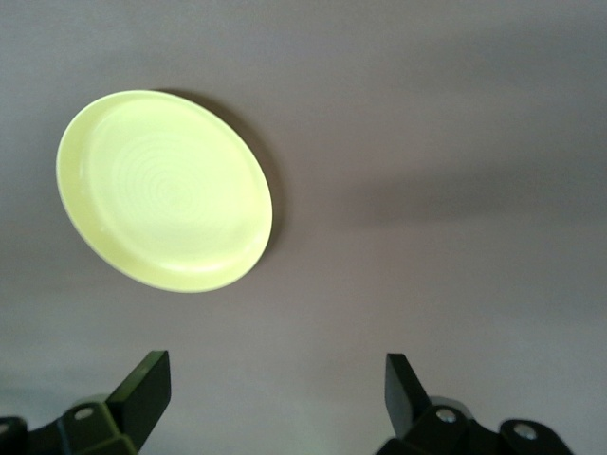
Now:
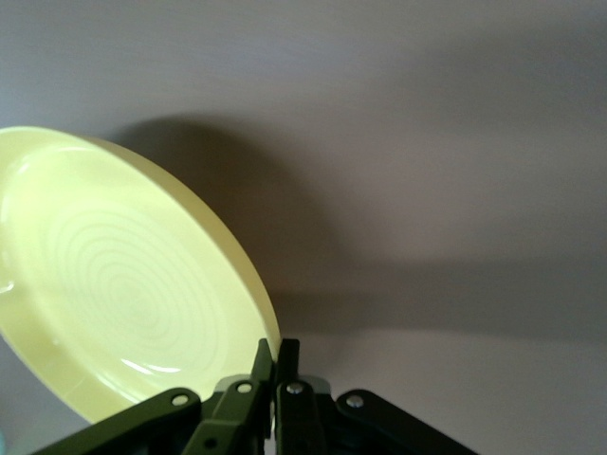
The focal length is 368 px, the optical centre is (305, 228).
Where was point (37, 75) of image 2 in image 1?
[17, 37]
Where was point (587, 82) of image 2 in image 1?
[346, 47]
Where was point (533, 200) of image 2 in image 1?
[334, 111]
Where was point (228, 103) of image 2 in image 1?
[158, 58]
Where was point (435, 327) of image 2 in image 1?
[296, 195]
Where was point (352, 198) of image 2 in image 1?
[239, 116]
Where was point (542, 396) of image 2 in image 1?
[360, 232]
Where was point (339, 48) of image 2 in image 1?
[222, 26]
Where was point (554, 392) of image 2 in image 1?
[365, 228]
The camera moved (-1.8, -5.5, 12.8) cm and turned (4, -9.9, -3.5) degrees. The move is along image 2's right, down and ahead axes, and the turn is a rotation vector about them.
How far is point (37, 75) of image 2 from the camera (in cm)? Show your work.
In image 1: (17, 37)
Lens distortion: small
With the camera's turn undone = (17, 37) rotated by (-4, 9.9, 3.5) degrees = (124, 73)
Disparity in x = 124 - 37 = 87 px
Pixels from centre = 124 - 305 = -181 px
Depth = (focal length · move right - pixels from centre · move ahead) / disparity = (368 · (-1.8) - (-181) · 12.8) / 87 = (-662.4 - (-2316.8)) / 87 = 1654.4 / 87 = 19.0 cm
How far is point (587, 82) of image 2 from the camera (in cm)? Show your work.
In image 1: (346, 47)
Lens distortion: small
With the camera's turn undone = (346, 47) rotated by (-4, 9.9, 3.5) degrees = (420, 77)
Disparity in x = 420 - 587 = -167 px
Pixels from centre = 420 - 305 = 115 px
Depth = (focal length · move right - pixels from centre · move ahead) / disparity = (368 · (-1.8) - 115 · 12.8) / (-167) = (-662.4 - 1472) / (-167) = -2134.4 / (-167) = 12.8 cm
